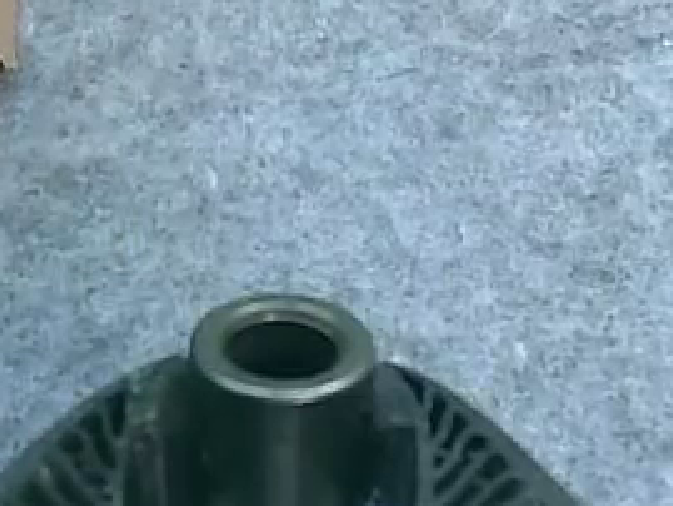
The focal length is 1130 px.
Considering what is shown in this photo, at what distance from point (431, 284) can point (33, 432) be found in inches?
2.81

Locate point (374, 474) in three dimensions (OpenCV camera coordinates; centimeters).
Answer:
(0.4, 2.3, 11.9)

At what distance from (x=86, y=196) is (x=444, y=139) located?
0.065 metres

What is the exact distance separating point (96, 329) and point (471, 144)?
0.240 ft

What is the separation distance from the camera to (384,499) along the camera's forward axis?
0.119 m

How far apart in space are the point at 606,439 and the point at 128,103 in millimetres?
103

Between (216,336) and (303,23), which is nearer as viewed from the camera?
(216,336)

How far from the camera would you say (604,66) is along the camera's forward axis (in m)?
0.205

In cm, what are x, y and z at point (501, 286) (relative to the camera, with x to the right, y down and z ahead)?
(2.8, 0.6, 19.5)

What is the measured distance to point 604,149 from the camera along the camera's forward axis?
0.657 feet

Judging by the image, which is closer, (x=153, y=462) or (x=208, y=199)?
(x=153, y=462)

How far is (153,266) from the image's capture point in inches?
7.91

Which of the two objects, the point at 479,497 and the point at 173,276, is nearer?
the point at 479,497

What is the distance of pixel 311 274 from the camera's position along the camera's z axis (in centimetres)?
19.8

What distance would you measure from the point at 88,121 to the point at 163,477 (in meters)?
0.109

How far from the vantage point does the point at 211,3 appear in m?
0.215

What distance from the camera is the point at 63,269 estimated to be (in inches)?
7.97

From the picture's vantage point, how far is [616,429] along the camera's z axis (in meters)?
0.187

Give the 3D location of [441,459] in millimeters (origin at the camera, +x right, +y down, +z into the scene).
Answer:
(10, 20, 110)

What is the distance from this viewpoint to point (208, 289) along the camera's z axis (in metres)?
0.199
